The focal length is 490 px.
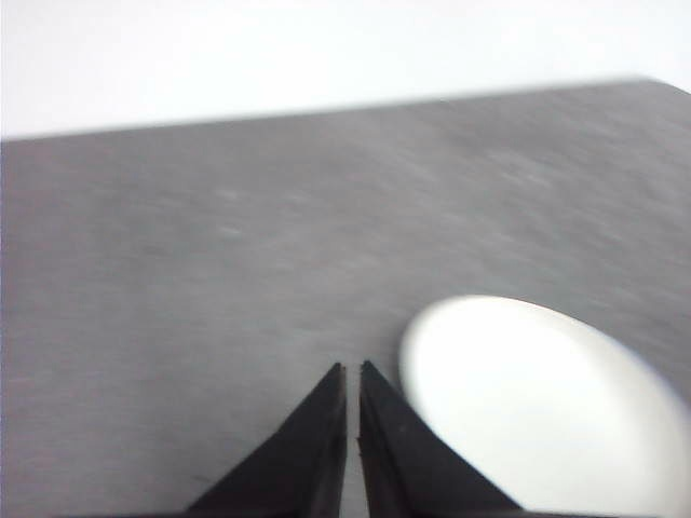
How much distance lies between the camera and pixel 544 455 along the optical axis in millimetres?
357

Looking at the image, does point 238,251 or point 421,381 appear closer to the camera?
point 421,381

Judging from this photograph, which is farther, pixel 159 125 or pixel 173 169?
pixel 159 125

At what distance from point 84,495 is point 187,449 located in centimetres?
6.6

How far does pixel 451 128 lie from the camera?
2.572 feet

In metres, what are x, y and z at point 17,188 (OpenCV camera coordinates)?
(-0.389, -0.083, 0.570)

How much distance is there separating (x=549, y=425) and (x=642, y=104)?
0.81 m

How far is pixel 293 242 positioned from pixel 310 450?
1.495 feet

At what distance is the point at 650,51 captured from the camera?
98.4cm

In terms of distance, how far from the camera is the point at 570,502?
331mm

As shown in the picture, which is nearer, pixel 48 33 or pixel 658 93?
pixel 48 33

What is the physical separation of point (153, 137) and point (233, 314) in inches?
14.53

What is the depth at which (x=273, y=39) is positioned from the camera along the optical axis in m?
0.69

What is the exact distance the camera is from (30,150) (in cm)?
63.6

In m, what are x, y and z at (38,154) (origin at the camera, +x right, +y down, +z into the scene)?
(-0.403, -0.134, 0.630)

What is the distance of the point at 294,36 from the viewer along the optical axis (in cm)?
69.4

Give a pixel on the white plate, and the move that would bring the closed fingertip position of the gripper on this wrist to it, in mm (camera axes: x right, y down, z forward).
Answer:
(534,405), offset (142, 86, 265)

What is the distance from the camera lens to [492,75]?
87.3 cm
